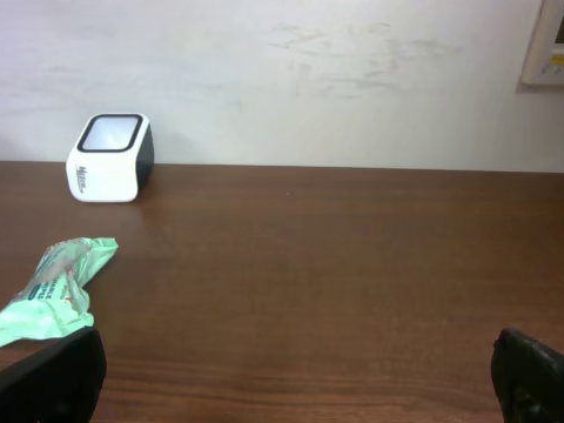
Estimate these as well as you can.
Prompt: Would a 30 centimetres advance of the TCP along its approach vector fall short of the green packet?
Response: No.

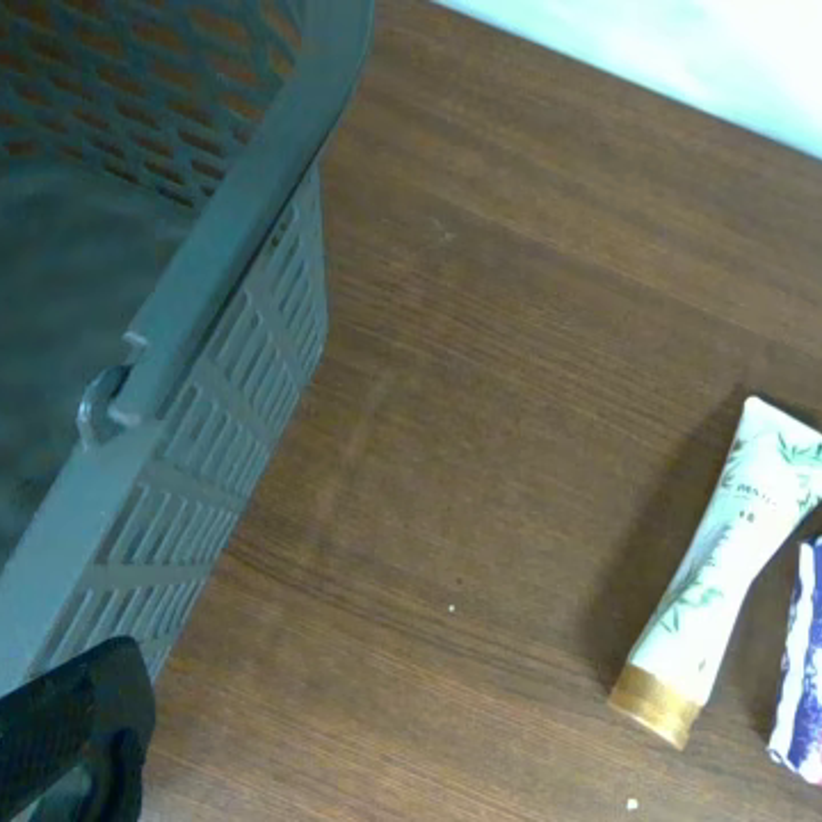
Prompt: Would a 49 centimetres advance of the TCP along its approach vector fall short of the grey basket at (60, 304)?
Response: No.

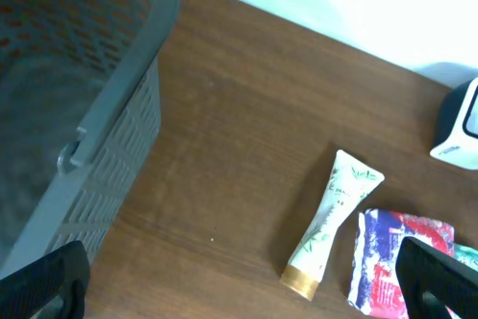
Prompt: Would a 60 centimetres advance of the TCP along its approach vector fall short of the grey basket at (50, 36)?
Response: No.

